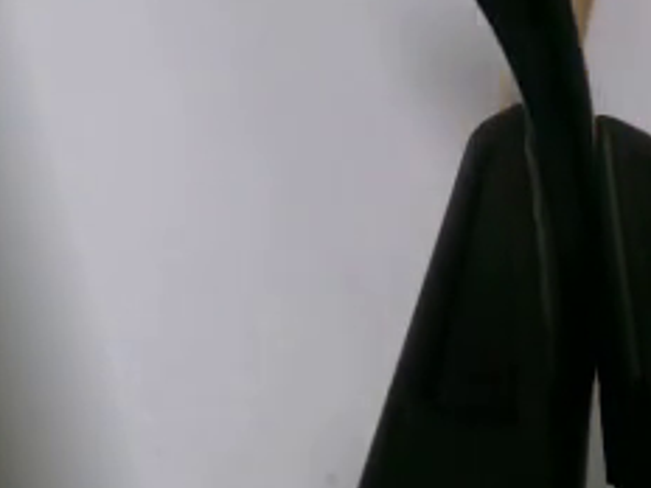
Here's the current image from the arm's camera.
distance from camera to the point at <94, 385> in mm? approx. 233 mm
depth of the point at <40, 368>
Answer in mm. approx. 234 mm
Depth estimate for the point at <138, 447>, please. Answer in mm. approx. 230 mm
